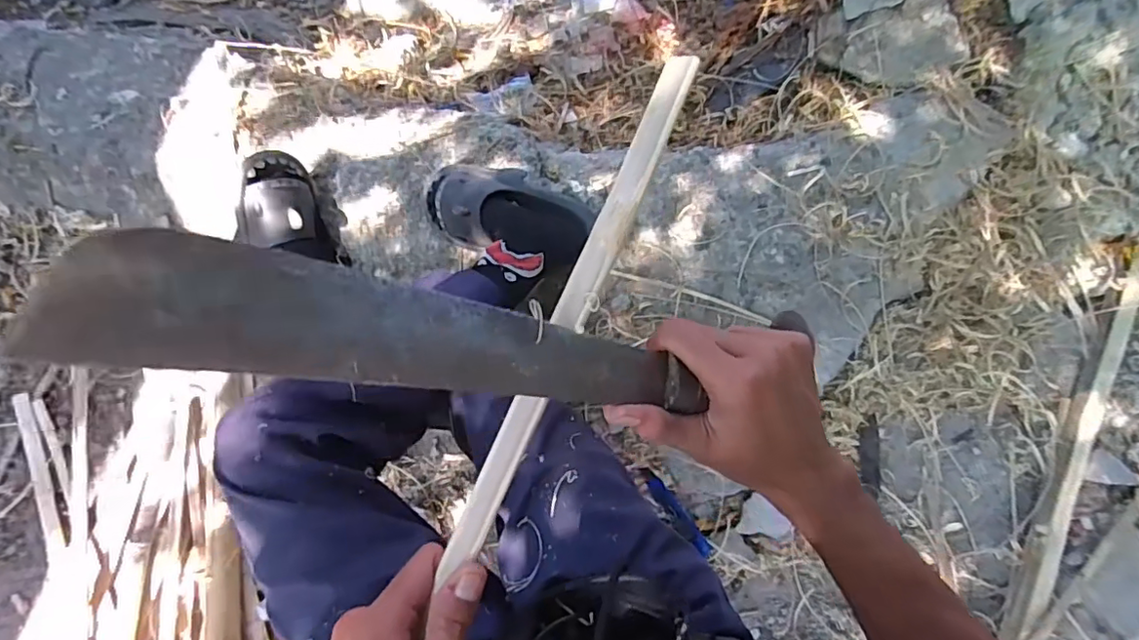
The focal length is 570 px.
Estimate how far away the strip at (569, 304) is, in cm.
29.1
